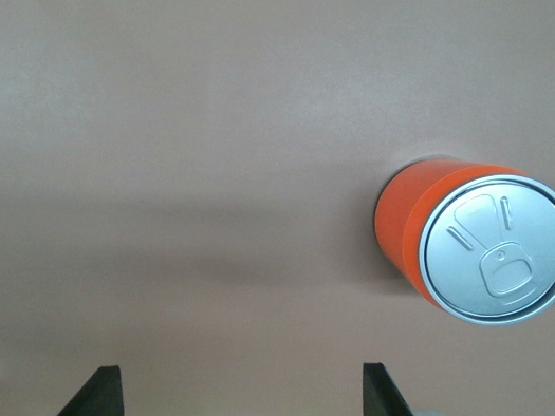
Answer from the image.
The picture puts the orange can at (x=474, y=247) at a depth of 0.430 m.
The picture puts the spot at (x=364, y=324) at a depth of 0.664 m.
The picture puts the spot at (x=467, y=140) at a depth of 0.612 m.
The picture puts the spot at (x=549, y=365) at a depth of 0.659 m.
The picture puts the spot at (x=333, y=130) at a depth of 0.618 m.
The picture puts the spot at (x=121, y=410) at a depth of 0.154 m.
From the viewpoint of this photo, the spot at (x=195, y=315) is 0.674 m away.
